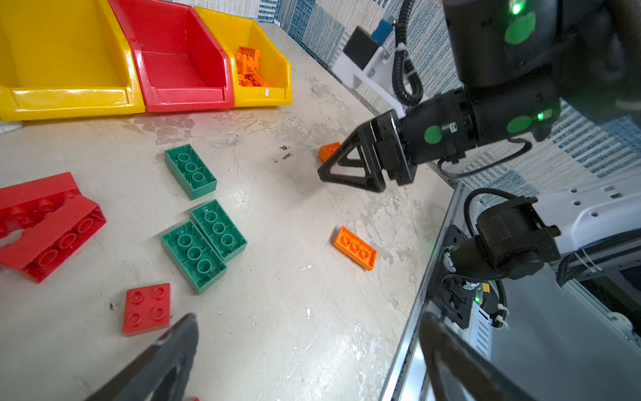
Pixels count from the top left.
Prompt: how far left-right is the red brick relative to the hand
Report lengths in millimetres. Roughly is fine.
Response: 135 mm left.

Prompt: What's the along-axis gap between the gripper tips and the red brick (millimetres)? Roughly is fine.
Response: 70 mm.

